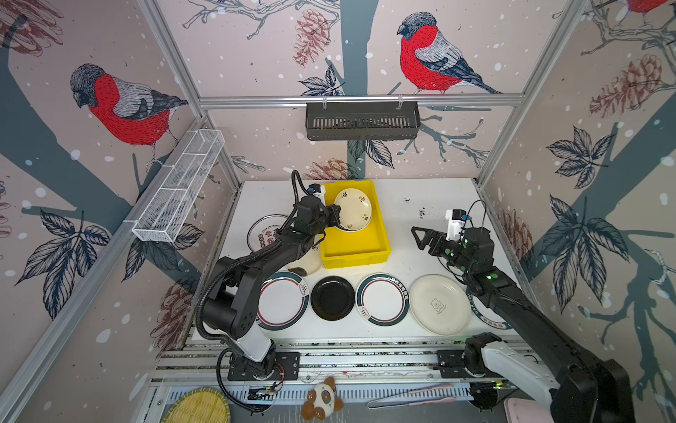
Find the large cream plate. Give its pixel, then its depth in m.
(440, 303), 0.863 m
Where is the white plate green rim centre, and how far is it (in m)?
(382, 299), 0.865 m
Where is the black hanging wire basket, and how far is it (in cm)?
(336, 120), 97.6 cm
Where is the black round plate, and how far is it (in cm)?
(332, 298), 86.5 cm
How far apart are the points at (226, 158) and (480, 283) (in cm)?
109.8
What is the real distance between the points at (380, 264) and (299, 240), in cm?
41.2
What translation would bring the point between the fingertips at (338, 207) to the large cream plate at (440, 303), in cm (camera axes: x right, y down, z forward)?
34.4, 32.2, -5.1
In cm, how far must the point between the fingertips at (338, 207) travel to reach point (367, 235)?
20.2
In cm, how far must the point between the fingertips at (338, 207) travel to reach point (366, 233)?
20.5
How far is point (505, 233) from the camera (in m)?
1.11
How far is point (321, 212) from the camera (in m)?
0.81
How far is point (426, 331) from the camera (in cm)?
78.9
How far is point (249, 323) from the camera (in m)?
0.49
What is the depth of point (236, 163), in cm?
121.4
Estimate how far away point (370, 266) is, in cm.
95.2
